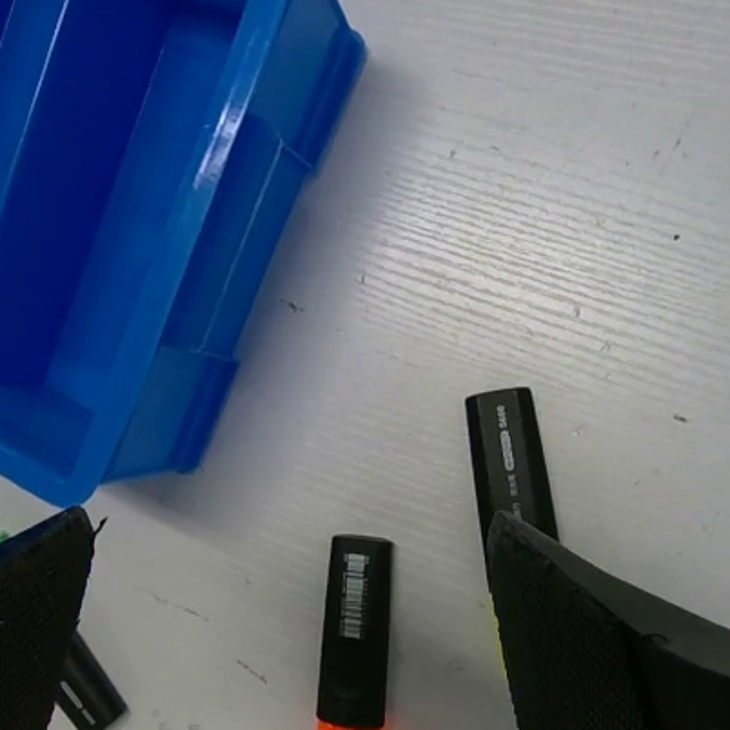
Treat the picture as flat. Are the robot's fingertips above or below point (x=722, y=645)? Above.
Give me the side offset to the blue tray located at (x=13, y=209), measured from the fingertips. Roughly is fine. 11 cm to the left.
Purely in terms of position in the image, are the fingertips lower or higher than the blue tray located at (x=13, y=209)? Lower.
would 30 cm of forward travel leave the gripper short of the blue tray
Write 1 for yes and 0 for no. 0
